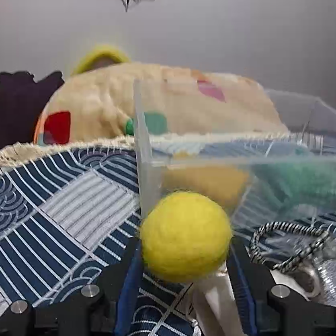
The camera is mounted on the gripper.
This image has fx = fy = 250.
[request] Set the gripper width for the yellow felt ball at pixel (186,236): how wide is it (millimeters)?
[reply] about 44 mm
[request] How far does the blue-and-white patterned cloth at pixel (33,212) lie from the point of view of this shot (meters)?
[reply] about 0.192 m
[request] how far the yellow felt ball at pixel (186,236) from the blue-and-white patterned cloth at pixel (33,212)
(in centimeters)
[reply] about 16.3 cm
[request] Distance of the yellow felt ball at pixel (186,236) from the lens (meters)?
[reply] about 0.106 m
